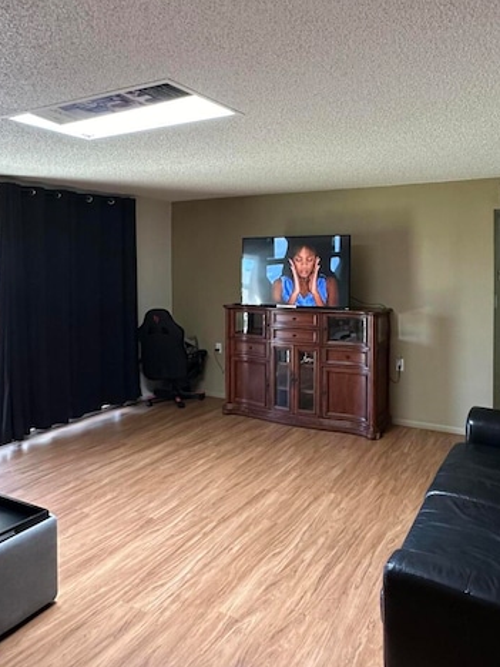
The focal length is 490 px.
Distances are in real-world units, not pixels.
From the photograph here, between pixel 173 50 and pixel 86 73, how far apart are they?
17.2 inches

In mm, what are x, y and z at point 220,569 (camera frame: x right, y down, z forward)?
(-122, 1165, 2695)

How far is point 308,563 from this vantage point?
2.68 metres

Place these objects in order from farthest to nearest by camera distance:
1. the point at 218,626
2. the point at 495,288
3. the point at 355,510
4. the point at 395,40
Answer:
1. the point at 495,288
2. the point at 355,510
3. the point at 218,626
4. the point at 395,40

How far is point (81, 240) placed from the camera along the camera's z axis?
193 inches

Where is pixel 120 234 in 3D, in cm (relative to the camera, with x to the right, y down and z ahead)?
(-132, -108, 524)

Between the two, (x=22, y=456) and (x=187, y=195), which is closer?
(x=22, y=456)

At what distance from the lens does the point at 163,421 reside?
17.0 ft

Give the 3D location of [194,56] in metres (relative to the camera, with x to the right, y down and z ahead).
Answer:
(-0.19, -0.96, 1.61)

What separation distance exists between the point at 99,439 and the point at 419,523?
330 centimetres

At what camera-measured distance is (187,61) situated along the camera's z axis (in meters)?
1.66

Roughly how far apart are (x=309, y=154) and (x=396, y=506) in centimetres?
236

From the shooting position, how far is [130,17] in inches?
53.8

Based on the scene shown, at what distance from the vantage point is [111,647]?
2251 millimetres

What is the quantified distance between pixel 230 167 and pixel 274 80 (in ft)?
5.97

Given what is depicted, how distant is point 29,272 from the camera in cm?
454

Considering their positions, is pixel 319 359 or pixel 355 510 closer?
pixel 355 510

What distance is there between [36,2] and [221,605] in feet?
8.02

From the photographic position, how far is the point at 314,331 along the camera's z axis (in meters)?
4.61

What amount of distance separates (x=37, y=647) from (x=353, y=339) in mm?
3082

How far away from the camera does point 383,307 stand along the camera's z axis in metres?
4.69

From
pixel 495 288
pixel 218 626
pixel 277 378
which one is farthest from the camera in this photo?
pixel 277 378

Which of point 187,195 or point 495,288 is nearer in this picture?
point 495,288
